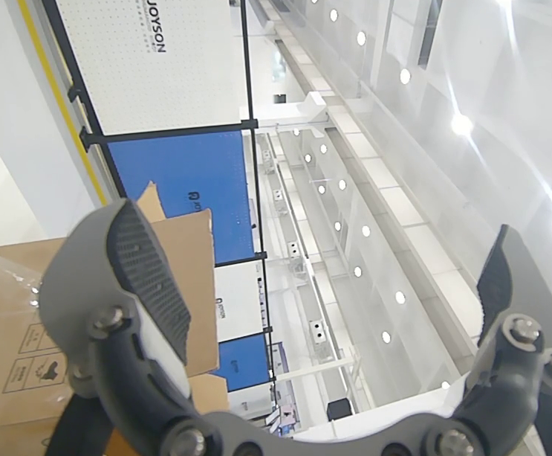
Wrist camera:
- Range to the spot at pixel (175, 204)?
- about 3.09 m
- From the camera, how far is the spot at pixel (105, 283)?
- about 0.09 m
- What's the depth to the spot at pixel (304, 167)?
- about 7.46 m
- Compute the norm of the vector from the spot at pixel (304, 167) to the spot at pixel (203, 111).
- about 5.04 m
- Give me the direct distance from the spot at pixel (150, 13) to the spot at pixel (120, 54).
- about 0.32 m
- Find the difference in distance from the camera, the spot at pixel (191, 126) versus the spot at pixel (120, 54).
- about 0.41 m
